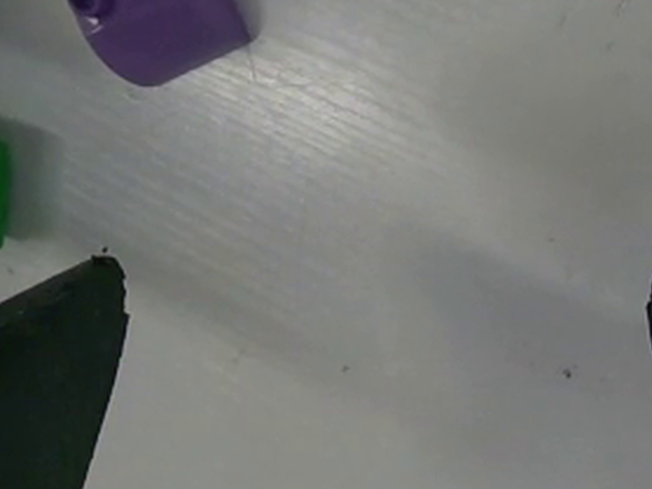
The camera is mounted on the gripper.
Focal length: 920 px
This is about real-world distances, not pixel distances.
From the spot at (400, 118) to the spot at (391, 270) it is 3.9 cm.
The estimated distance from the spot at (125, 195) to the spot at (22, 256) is 4.3 cm.
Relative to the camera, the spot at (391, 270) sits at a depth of 23.2 cm.
